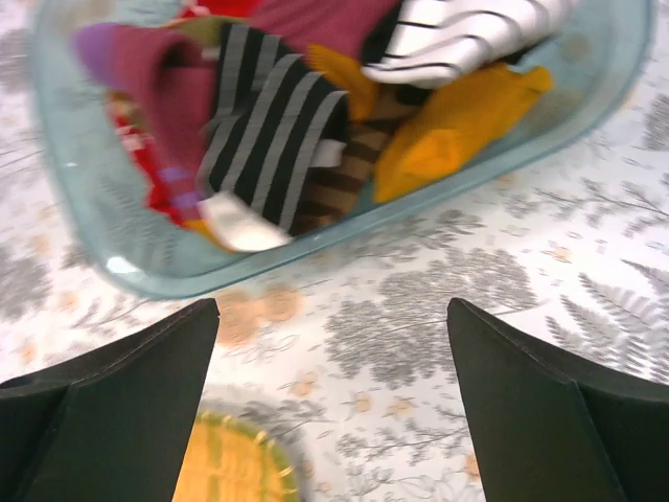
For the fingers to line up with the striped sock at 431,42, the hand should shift 0.048 m to the right.
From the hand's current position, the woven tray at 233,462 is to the left.
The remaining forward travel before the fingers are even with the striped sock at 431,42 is 0.127 m.
